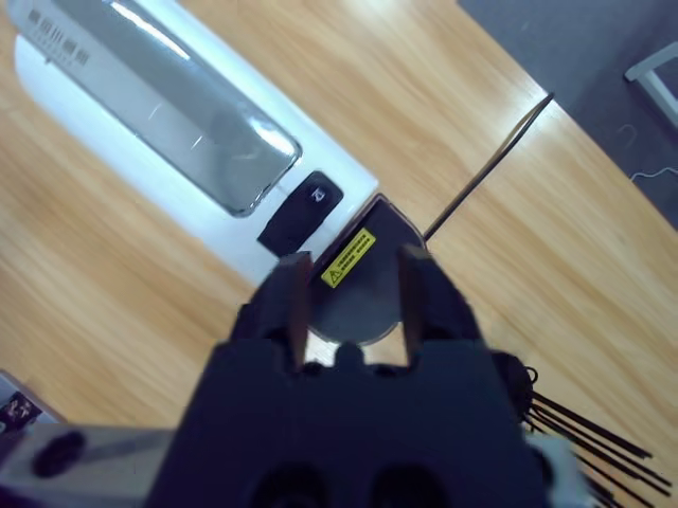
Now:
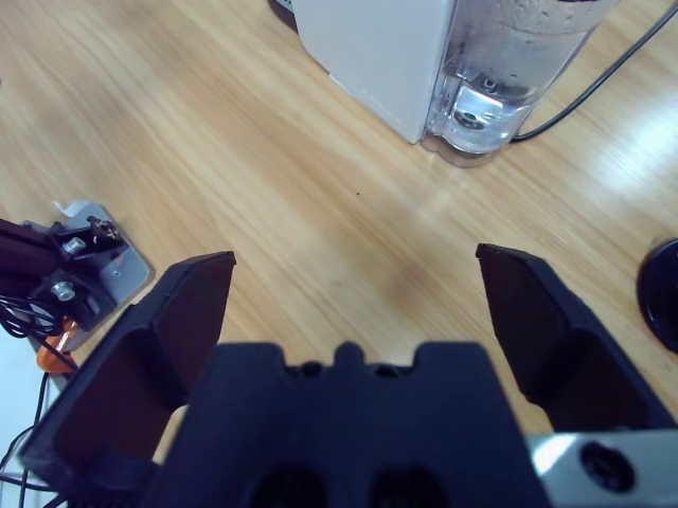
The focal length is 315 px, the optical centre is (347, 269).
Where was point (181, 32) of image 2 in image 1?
[33, 166]
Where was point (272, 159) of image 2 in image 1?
[160, 311]
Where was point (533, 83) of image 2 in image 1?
hidden
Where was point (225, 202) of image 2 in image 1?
[121, 357]
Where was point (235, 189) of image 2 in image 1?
[129, 344]
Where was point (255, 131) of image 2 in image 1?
[138, 284]
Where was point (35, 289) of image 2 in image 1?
out of view
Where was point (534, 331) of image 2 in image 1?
on the gripper
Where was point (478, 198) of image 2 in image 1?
hidden
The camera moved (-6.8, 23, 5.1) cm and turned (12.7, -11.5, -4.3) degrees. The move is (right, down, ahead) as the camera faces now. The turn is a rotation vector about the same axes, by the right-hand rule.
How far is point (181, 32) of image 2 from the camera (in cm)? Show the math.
In image 1: (33, 166)
Lens distortion: too large to triangulate
Estimated depth ≈ 37.0 cm
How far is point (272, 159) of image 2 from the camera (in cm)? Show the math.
In image 1: (160, 311)
Lens distortion: small
With the camera's turn undone = (160, 311) rotated by (-12.7, 11.5, 4.3) degrees = (226, 366)
Shift in y = 366 - 159 = 207 px
Pixels from centre = 366 - 269 = 97 px
Depth = (focal length × move down - pixels from centre × move ahead) / shift = (315 × 23 - 97 × 5.1) / 207 = (7245 - 494.7) / 207 = 6750.3 / 207 = 32.6 cm
